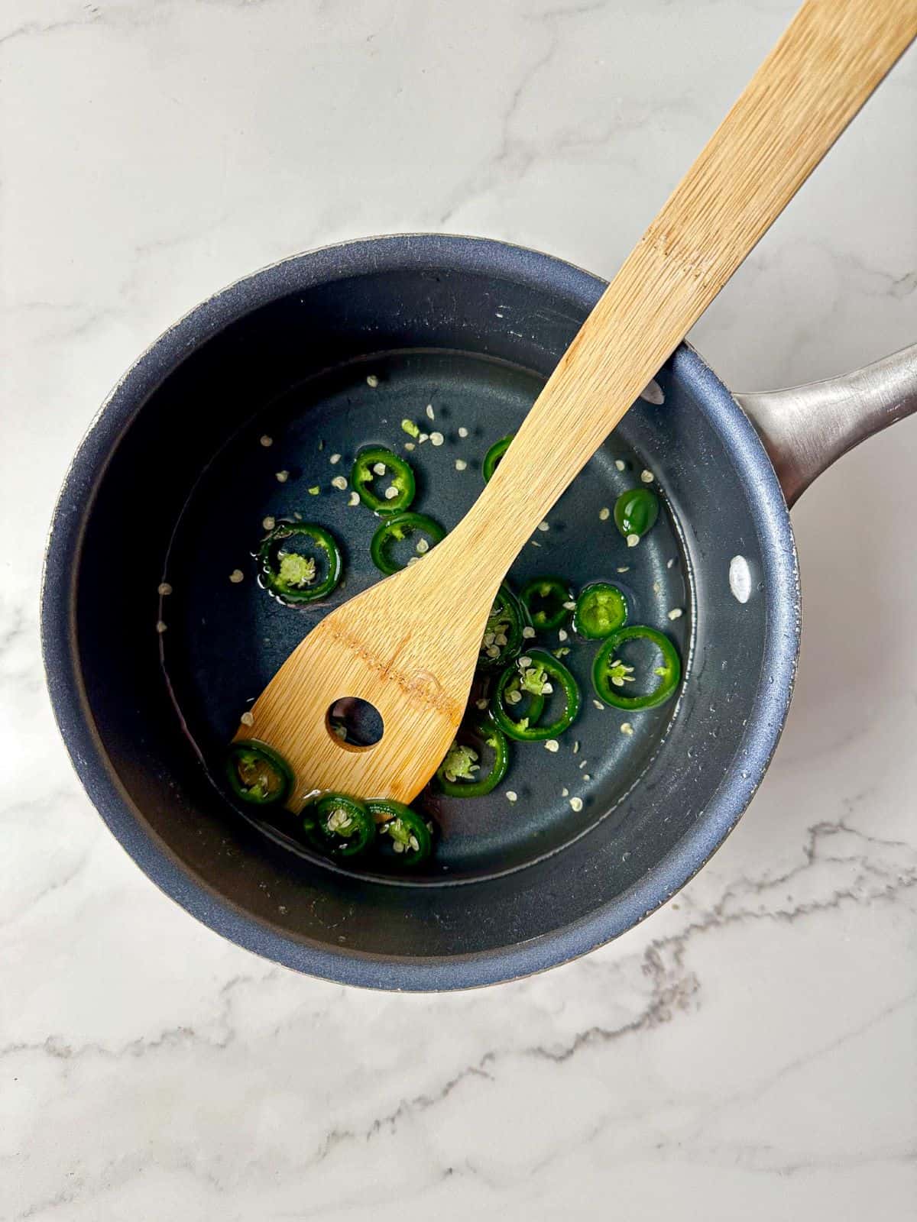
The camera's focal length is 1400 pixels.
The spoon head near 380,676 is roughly 5.0 centimeters across.
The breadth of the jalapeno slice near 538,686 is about 2.4 centimeters.
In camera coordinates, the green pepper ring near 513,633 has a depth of 39.9 centimeters.
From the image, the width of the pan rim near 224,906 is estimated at 18.7 centimeters.
